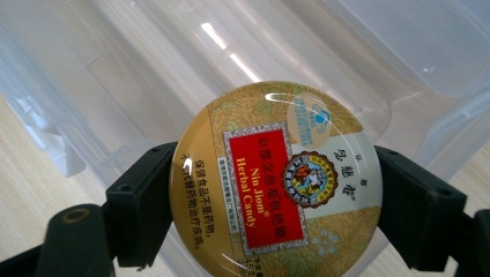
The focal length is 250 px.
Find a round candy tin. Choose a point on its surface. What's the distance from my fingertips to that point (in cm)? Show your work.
Where the fingertips would meet: at (264, 153), depth ≈ 11.2 cm
Round candy tin: at (276, 187), depth ≈ 6.9 cm
Forward = object depth - fingertip depth = 6.9 - 11.2 = -4.3 cm
Right of the fingertips ≈ 0.0 cm
Down from the fingertips ≈ 0.7 cm
Total distance = √(forward² + right² + down²) = √((-4.3)² + 0.0² + 0.7²) = 4.4 cm
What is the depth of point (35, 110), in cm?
10.6
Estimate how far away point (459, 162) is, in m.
0.21
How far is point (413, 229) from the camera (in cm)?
6.5
